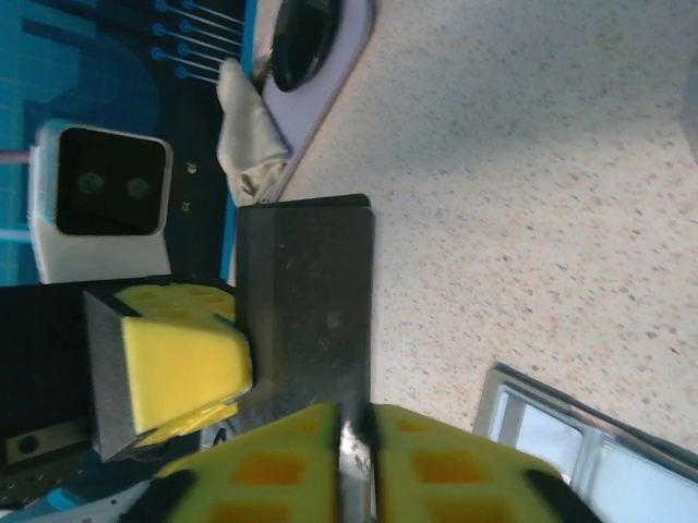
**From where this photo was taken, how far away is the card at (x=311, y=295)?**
0.108 metres

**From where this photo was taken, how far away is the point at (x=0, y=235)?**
0.602 metres

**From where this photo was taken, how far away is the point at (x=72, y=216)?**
0.159 metres

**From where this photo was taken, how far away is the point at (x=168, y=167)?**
0.181 metres

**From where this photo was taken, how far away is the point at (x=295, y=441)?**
0.073 metres

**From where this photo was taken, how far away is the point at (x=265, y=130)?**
0.587 metres

